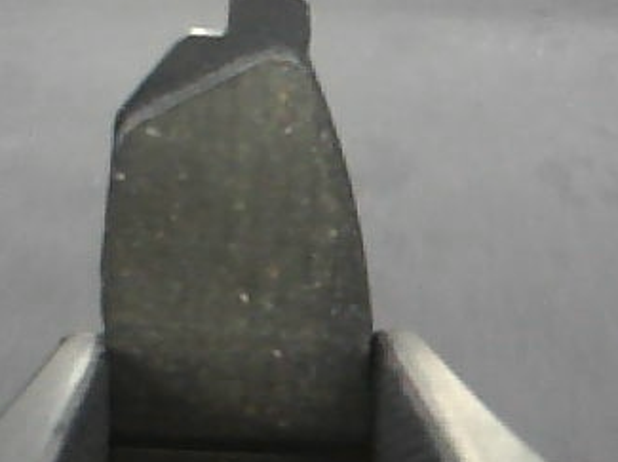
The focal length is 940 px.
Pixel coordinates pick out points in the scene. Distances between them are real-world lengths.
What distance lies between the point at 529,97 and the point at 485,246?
162 mm

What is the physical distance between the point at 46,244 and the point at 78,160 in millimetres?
81

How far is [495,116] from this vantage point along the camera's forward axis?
2.030 ft

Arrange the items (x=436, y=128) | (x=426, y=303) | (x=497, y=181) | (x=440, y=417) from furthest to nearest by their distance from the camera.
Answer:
(x=436, y=128), (x=497, y=181), (x=426, y=303), (x=440, y=417)

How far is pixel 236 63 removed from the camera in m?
0.13

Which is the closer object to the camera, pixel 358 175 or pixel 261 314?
pixel 261 314

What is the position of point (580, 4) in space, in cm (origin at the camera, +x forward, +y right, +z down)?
(74.5, 21.2, -17.8)

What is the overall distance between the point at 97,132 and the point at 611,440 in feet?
1.16

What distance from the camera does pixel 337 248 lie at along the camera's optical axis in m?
0.12

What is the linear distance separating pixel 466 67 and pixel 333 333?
1.880ft

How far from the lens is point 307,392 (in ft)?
0.40

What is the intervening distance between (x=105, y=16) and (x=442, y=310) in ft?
1.32

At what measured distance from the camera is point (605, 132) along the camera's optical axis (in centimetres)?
60.3

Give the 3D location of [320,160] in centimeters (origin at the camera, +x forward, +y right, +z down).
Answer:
(12.5, 0.2, -0.9)

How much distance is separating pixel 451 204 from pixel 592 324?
0.358ft

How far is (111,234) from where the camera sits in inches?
4.74

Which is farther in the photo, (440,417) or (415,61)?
(415,61)

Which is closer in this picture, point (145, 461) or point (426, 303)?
point (145, 461)

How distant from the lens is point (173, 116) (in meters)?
0.12

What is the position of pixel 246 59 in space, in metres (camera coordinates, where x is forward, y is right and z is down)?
(0.127, -0.009, -0.023)

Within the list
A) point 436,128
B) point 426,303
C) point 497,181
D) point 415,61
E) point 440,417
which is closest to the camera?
point 440,417

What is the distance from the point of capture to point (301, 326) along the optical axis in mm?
122

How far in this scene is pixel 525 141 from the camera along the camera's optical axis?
0.59 metres
